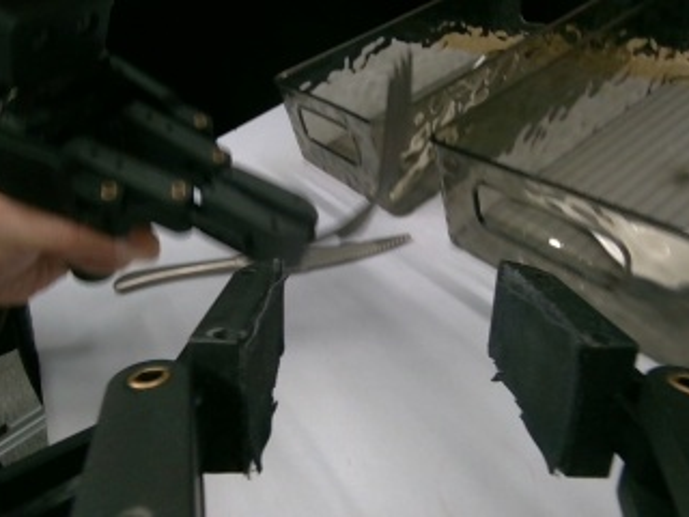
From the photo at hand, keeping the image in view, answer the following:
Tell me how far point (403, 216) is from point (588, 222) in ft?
0.51

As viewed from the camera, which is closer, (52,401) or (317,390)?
(317,390)

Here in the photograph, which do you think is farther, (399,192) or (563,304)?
(399,192)

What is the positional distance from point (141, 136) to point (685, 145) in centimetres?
33.2

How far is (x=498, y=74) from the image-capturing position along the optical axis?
1.048ft

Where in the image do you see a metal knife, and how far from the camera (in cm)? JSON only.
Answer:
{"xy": [360, 250], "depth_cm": 31.9}

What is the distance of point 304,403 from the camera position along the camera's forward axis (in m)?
0.24

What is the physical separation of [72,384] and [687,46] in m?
0.51

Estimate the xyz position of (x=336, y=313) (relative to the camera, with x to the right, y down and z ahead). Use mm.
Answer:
(-5, 33, 286)

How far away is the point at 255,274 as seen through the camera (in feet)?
0.30

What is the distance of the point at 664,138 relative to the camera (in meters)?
0.32

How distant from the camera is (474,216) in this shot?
0.854 ft

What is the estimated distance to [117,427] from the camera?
0.06 m

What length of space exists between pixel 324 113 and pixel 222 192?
0.637 feet

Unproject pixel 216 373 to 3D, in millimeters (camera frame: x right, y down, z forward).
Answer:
(-19, 17, 68)

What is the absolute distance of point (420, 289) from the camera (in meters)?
0.28

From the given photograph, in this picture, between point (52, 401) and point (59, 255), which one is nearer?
point (59, 255)

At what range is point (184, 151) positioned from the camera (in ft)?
0.61
